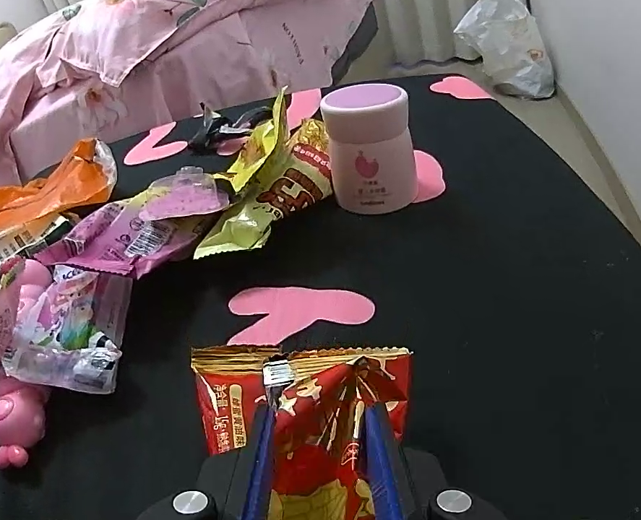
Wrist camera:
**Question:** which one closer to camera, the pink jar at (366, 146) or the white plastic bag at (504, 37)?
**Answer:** pink jar

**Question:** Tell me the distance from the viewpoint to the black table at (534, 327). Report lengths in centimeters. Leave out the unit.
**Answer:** 17.6

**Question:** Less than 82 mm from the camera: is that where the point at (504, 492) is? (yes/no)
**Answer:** no

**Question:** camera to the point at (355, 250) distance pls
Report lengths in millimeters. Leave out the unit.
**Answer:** 238

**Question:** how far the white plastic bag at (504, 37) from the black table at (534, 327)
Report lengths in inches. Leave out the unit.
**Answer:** 64.8

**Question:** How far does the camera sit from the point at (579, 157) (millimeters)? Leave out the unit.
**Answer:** 1136

